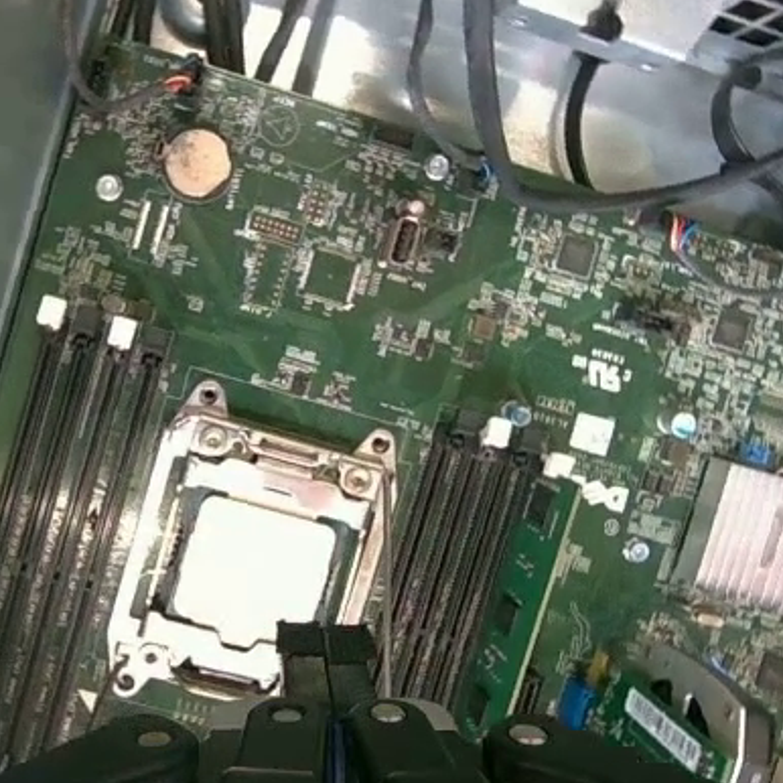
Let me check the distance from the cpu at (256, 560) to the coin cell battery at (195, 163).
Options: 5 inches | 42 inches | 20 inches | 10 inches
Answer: 5 inches
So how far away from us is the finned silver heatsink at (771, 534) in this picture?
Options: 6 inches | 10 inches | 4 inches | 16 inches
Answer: 10 inches
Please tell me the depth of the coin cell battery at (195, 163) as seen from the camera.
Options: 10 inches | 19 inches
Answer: 10 inches
